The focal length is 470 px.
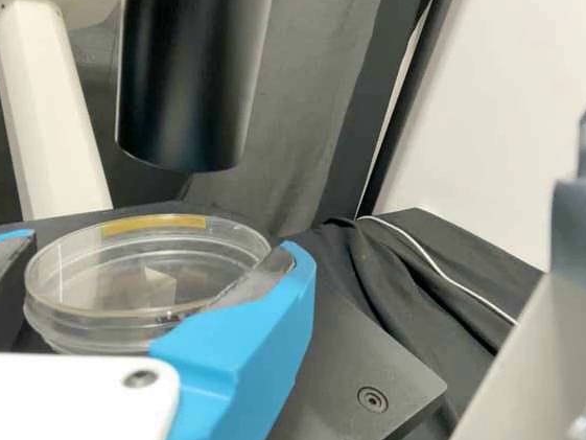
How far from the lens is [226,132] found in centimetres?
14.4

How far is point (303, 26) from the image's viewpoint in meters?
0.75

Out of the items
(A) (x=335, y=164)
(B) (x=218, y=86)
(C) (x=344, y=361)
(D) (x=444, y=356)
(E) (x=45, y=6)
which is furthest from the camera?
(A) (x=335, y=164)

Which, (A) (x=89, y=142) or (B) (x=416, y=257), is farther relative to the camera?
(B) (x=416, y=257)

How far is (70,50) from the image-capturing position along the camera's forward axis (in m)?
0.27

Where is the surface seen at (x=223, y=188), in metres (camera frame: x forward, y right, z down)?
(0.801, -0.120, -0.054)

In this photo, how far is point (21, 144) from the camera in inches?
9.83

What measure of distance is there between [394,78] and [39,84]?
748mm

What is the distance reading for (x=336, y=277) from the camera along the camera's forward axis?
0.59 m

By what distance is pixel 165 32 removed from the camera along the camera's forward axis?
0.13m

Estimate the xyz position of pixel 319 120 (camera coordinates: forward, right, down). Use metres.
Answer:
(0.867, 0.048, -0.184)

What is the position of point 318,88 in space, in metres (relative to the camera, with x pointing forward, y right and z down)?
(0.829, 0.044, -0.233)

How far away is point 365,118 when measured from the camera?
2.976 ft

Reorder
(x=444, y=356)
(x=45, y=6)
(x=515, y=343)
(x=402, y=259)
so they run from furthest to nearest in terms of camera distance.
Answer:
(x=402, y=259) > (x=444, y=356) > (x=45, y=6) > (x=515, y=343)

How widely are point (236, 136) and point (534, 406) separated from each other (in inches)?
4.41

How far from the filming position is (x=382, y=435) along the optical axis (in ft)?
0.55

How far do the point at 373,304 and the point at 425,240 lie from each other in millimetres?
228

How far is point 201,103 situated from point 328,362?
0.388ft

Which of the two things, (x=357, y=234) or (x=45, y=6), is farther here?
(x=357, y=234)

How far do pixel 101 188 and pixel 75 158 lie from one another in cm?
2.1

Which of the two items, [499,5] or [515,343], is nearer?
[515,343]

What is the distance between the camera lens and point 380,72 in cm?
87.4

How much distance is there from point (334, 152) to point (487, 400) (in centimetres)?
86.9
